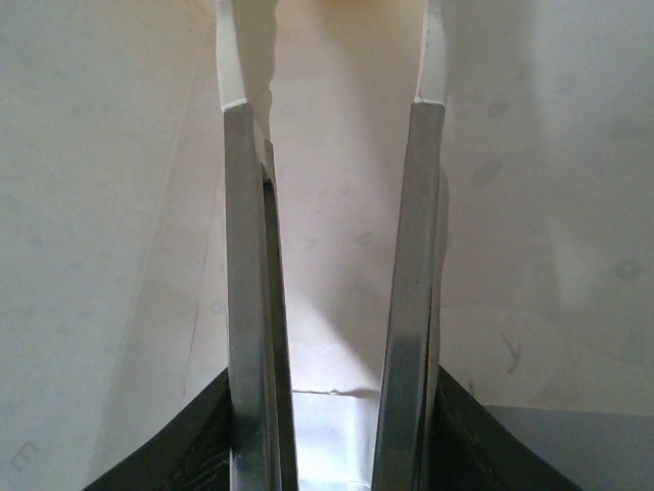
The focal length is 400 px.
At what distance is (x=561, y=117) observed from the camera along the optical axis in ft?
0.455

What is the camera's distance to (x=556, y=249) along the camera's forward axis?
0.142m

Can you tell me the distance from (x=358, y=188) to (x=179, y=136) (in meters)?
0.124

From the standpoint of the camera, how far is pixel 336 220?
18.7 cm

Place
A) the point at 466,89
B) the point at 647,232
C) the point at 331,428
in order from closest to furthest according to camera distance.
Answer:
the point at 647,232
the point at 466,89
the point at 331,428

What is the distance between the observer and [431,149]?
0.087 m

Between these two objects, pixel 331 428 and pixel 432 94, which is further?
pixel 331 428

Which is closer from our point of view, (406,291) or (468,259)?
(406,291)

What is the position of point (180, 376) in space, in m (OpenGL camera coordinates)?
(-0.093, -0.084, -0.252)

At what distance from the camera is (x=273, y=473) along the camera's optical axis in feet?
0.247

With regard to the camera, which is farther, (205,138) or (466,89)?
(205,138)

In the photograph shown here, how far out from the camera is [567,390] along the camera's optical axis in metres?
0.138

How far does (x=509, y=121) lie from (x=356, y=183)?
0.067 metres

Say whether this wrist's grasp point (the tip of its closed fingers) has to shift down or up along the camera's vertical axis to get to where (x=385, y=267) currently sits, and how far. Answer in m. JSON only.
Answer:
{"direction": "up", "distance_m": 0.022}

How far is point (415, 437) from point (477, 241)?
0.325 ft

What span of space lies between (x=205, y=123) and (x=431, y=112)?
0.171 meters

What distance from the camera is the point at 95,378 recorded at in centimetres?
29.9

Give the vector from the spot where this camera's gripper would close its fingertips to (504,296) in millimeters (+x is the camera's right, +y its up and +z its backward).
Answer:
(66, 12, -56)

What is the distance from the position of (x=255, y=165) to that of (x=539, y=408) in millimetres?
130

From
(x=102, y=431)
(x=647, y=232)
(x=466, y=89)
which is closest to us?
(x=647, y=232)

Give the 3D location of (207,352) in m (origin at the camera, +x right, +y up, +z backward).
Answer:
(-0.071, -0.065, -0.237)

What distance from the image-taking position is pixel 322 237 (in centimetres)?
19.2

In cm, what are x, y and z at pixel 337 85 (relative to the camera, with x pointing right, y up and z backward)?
(0.5, 7.2, -18.3)

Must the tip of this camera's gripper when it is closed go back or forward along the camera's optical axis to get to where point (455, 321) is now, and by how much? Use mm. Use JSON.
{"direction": "forward", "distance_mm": 64}

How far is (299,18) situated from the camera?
19.2 cm

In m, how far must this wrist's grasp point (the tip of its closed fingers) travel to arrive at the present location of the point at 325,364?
0.103

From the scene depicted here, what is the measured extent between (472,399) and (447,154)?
108 mm
